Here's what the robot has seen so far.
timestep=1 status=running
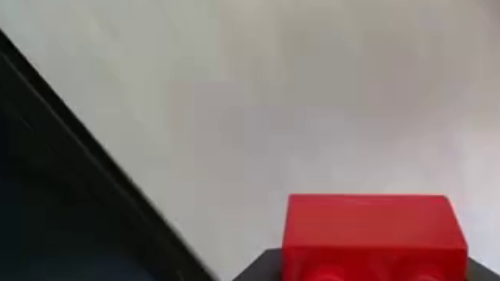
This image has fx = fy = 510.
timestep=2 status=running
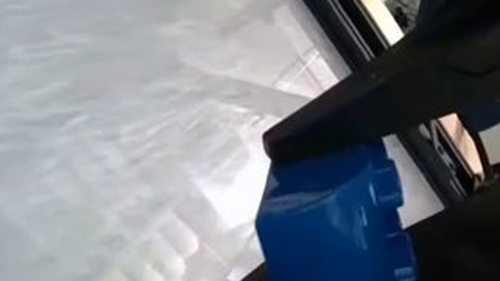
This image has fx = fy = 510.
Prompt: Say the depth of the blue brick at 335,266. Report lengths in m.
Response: From the viewpoint of this photo, the blue brick at 335,266 is 0.087 m away.

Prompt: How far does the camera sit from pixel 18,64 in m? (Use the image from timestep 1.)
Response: The distance between the lens and pixel 18,64 is 0.191 m.

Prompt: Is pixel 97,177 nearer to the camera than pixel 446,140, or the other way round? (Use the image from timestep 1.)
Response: Comparing pixel 446,140 and pixel 97,177, the smaller distance from the camera belongs to pixel 446,140.

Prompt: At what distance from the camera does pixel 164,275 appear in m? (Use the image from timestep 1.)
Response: The depth at pixel 164,275 is 0.206 m.

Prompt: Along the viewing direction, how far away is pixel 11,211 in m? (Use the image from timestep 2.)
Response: From where the picture was taken, pixel 11,211 is about 0.193 m away.

